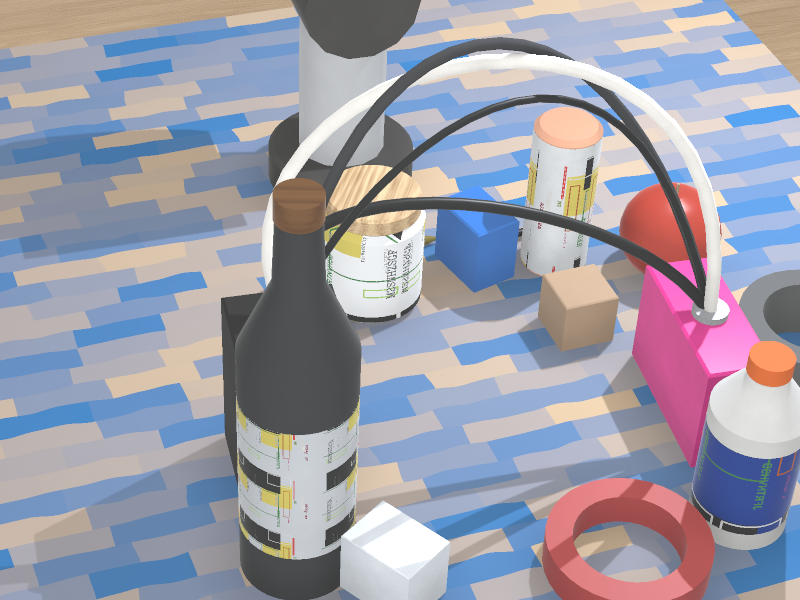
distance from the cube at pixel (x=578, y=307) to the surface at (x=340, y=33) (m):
0.28
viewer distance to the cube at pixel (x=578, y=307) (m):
1.35
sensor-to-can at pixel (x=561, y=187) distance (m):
1.38
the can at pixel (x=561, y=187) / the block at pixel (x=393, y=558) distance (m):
0.37
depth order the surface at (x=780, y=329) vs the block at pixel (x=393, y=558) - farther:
surface at (x=780, y=329)
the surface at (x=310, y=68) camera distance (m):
1.44
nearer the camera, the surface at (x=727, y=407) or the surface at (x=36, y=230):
surface at (x=727, y=407)
